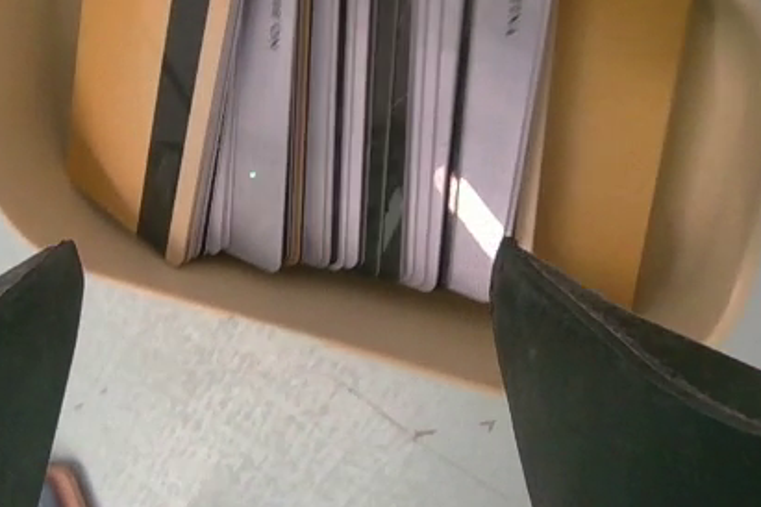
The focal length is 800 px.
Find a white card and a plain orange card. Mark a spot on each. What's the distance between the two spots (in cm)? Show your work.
White card: at (499, 80), depth ~ 17.3 cm
Plain orange card: at (611, 115), depth ~ 17.0 cm
Gap in the image plane ~ 2.5 cm
Depth gap = 17.3 - 17.0 = 0.3 cm
Distance = sqrt(gap in the image plane**2 + depth gap**2) = sqrt(2.5**2 + 0.3**2) = 2.5 cm
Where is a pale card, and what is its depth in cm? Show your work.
Location: (263, 80)
Edges: (230, 93), (293, 97)
Size in pixels = sqrt((293 - 230)**2 + (97 - 93)**2) = 63 px
True size ~ 1.6 cm
Distance from the camera = focal length * true size / size in pixels = 800 * 1.6 / 63 = 20.3 cm
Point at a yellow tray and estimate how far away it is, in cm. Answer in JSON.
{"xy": [745, 123], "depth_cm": 16.0}
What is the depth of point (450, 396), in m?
0.23
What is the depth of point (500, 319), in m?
0.14
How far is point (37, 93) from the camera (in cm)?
21.9
